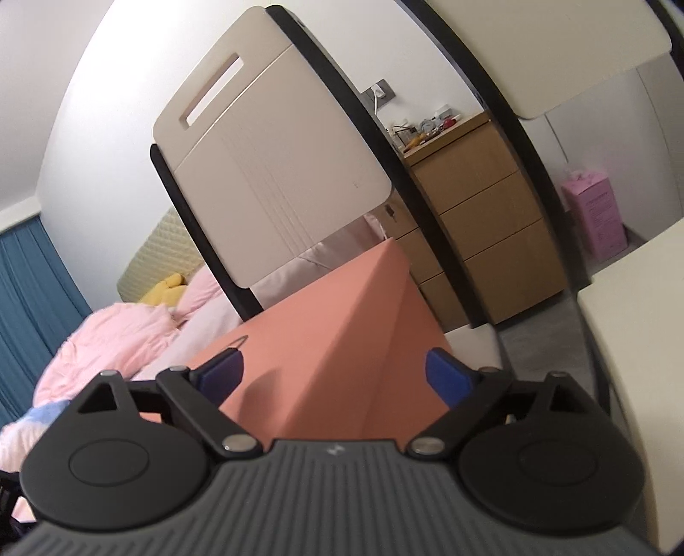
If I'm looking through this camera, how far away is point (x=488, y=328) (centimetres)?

Roughly 33.8 cm from the viewpoint.

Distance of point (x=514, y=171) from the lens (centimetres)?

Roughly 67.2 cm from the viewpoint.

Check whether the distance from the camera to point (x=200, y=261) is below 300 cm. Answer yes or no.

yes

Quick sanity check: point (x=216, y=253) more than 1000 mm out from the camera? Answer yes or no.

no

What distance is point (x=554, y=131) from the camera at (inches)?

About 35.6 in.

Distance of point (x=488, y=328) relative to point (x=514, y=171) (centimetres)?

About 53.9 cm, straight-line.

